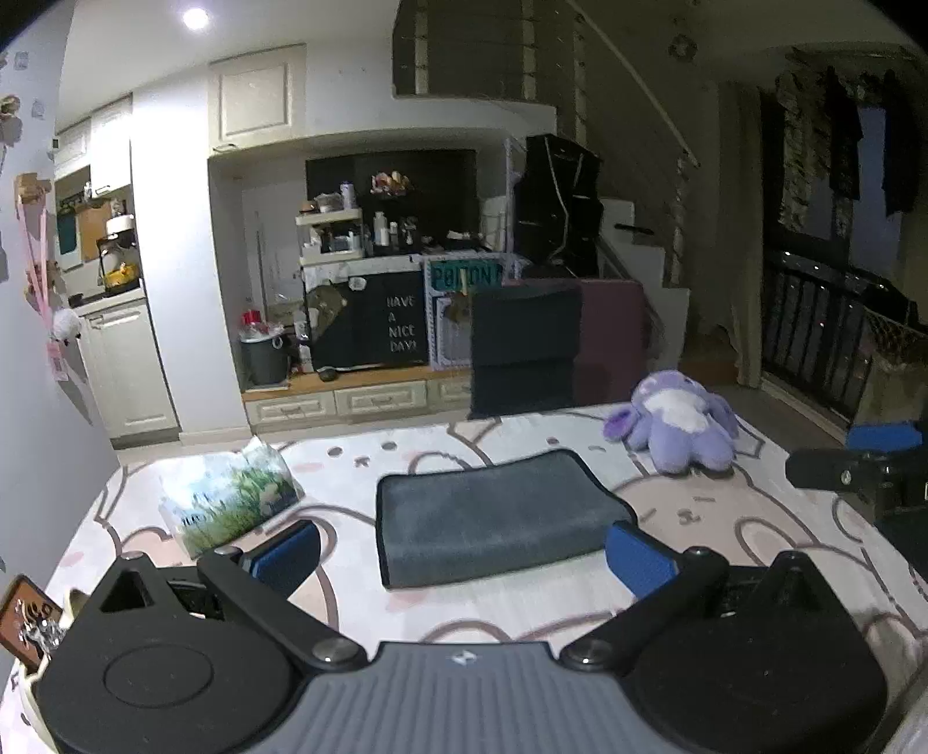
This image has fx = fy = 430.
Find the purple plush toy in the camera frame (x right, y down, z forward) and report its coordinates in m. Answer: [0.333, -0.009, 0.622]
